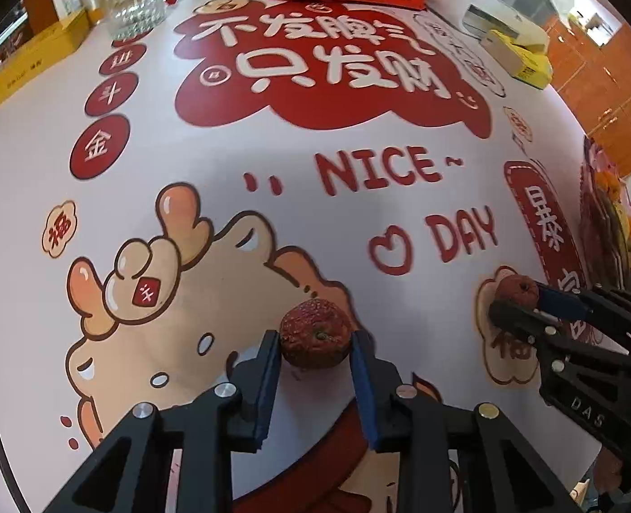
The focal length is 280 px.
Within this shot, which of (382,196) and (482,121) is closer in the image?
(382,196)

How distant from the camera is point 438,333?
0.478 feet

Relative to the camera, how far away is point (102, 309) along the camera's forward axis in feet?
0.380

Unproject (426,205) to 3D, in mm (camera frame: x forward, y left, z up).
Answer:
(172, -73, 34)

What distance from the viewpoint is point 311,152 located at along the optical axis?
0.551 feet

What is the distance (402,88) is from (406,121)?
4.9cm

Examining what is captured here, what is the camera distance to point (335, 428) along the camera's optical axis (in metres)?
0.120

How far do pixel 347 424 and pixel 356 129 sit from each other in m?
0.186

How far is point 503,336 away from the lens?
154 mm

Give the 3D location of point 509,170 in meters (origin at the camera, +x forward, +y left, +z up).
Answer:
(0.209, -0.186, 0.084)

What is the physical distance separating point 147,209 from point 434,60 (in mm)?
342

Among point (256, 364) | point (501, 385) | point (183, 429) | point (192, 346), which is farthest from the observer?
point (501, 385)

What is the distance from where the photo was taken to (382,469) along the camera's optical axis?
0.116 meters

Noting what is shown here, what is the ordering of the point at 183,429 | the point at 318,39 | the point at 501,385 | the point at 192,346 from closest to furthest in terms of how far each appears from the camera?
the point at 183,429 → the point at 192,346 → the point at 501,385 → the point at 318,39

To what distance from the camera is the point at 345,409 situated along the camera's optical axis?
4.90 inches

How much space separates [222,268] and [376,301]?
0.083 m

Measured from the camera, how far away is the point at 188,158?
0.499ft

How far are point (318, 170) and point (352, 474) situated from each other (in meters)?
0.177

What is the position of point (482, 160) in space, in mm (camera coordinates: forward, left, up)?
(203, -148, 87)

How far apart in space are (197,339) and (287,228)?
0.246 ft

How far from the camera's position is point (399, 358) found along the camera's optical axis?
0.137 metres

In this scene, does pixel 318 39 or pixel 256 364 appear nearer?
pixel 256 364

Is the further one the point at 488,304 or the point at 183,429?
the point at 488,304
